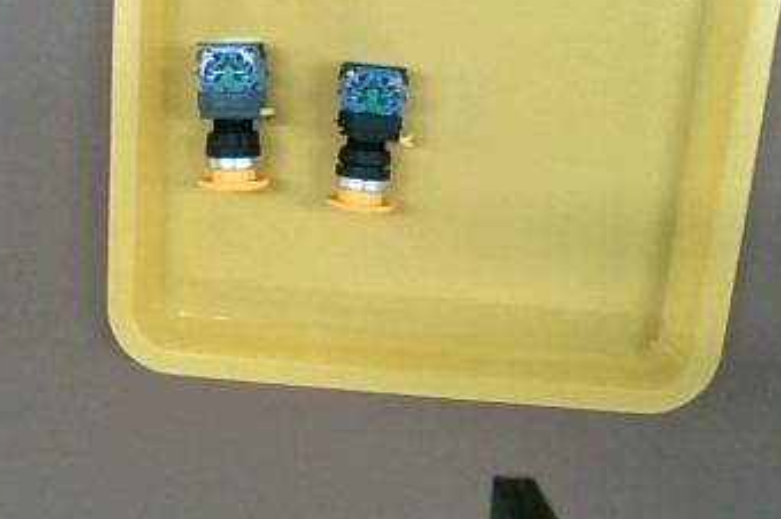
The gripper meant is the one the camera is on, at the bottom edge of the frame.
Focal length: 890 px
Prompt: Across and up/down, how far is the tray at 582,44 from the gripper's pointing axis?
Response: Shift 16.4 cm right and 9.3 cm up.

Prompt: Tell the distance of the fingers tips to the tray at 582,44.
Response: I estimate 37.1 cm.

